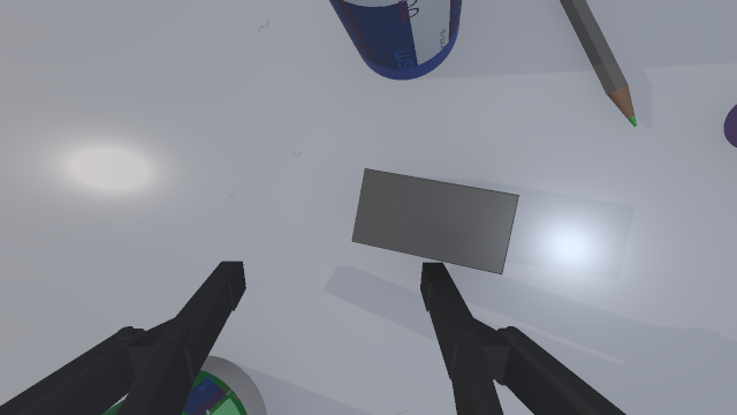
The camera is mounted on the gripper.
From where this photo was taken, how far away is the block seen at (435, 219) in inches?
=> around 5.2 inches
From where this photo was taken, how far away is the pencil seen at (600, 55) in inches?
=> around 5.6 inches
From where this photo was taken, how far away is the spot at (350, 268) in inches?
=> around 6.9 inches
From where this photo was taken, how far away is the spot at (539, 87) in inches?
=> around 6.1 inches
From where this photo was taken, how far away is the spot at (22, 97) in inches?
=> around 8.6 inches
From where this photo was taken, how far away is the spot at (20, 270) in inches?
=> around 8.8 inches
Does the spot at (555, 23) or the spot at (135, 103) sit farther from the camera?
=> the spot at (135, 103)
